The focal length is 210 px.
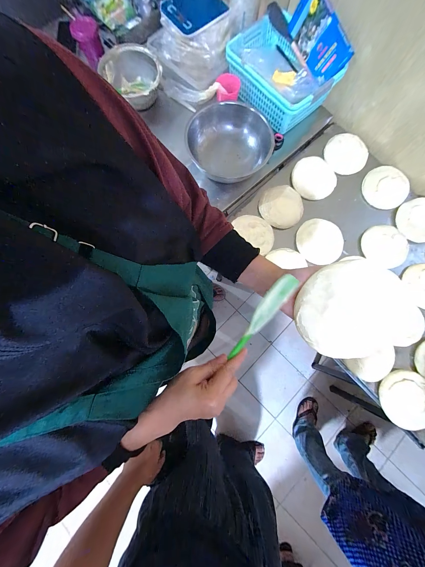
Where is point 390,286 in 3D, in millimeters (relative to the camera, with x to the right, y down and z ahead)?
(560, 10, 650)

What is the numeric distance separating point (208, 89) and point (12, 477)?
3.037ft

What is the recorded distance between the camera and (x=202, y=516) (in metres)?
0.469

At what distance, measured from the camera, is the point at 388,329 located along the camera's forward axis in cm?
62.6

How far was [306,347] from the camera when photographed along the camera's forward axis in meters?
1.230

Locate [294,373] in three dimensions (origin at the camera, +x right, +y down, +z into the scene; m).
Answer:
(0.496, 0.544, 1.247)

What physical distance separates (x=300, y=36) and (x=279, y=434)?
1689 mm

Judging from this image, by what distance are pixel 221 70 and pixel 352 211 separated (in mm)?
626

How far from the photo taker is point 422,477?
3.569 ft

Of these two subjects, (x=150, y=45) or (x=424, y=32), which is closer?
(x=424, y=32)

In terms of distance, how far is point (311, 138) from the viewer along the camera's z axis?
71.7cm

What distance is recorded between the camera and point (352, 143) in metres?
0.698

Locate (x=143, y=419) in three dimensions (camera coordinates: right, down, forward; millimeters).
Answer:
(-89, 177, 267)

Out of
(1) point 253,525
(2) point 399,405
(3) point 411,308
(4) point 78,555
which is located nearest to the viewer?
(4) point 78,555

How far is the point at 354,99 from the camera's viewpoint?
0.682m

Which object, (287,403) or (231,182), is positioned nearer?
(231,182)

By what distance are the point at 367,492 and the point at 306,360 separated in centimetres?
59.6

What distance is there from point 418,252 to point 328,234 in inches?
11.88

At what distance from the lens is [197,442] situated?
646 mm

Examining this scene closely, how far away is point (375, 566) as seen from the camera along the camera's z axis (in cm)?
52.9

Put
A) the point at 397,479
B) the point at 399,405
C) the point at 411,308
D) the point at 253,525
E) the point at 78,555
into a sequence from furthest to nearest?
the point at 397,479, the point at 411,308, the point at 399,405, the point at 253,525, the point at 78,555

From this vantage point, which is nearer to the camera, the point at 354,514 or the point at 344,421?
the point at 354,514

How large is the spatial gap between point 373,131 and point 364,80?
0.149 m
